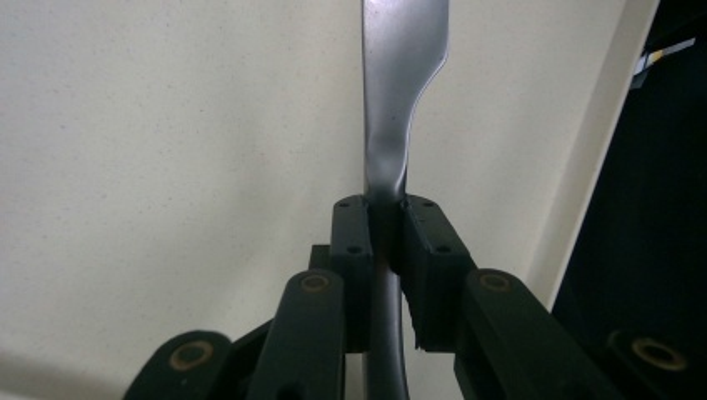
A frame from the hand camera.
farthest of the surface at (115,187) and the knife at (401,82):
the surface at (115,187)
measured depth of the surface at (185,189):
0.141 m
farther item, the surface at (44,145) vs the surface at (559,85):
the surface at (559,85)
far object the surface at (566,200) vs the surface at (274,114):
the surface at (566,200)
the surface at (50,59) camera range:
0.128 m
